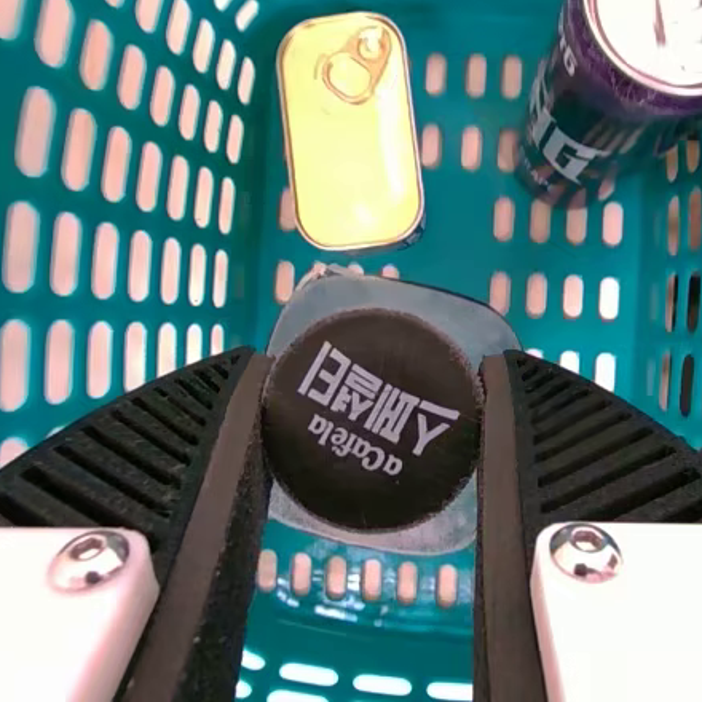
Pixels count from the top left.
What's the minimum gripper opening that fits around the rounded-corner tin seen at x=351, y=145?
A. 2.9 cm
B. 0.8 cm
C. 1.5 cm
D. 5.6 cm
D. 5.6 cm
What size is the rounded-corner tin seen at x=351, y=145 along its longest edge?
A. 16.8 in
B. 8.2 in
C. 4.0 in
C. 4.0 in
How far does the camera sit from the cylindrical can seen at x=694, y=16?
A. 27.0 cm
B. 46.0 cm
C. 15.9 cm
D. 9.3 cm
C. 15.9 cm
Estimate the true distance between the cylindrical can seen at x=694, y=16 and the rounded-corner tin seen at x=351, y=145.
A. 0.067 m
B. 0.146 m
B. 0.146 m
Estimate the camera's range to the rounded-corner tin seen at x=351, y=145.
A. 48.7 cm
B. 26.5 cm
B. 26.5 cm
